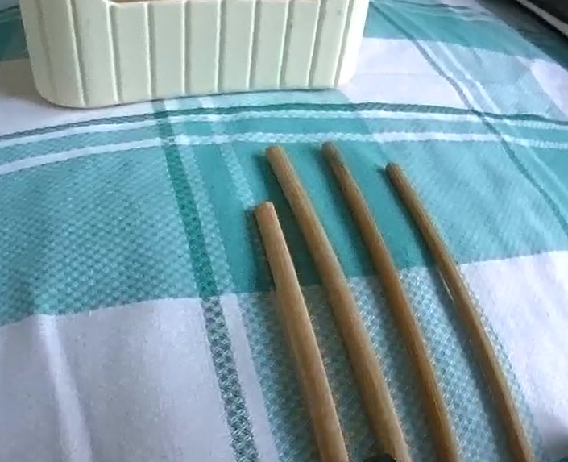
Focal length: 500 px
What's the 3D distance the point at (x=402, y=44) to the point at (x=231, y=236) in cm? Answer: 21.4 cm
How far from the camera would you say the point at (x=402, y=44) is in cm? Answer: 30.4 cm
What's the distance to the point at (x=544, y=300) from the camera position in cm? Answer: 17.0 cm
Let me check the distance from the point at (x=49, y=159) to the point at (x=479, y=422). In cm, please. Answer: 17.3 cm
